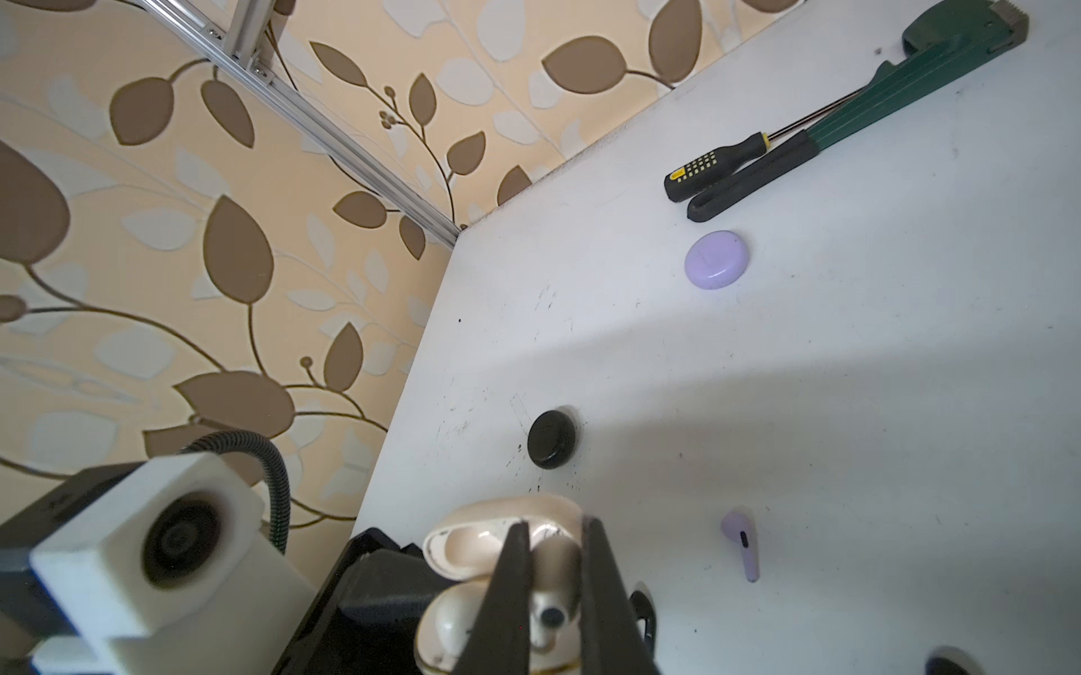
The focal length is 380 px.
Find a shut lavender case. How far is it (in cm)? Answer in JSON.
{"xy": [717, 257], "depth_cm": 30.6}
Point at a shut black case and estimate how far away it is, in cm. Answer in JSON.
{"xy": [552, 439], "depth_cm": 33.3}
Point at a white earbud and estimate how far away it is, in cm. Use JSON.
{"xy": [552, 589], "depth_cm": 8.2}
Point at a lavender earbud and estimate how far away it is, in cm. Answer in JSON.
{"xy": [746, 540], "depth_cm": 21.3}
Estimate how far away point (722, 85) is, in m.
0.438
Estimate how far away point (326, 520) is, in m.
0.568
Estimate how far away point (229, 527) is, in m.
0.110
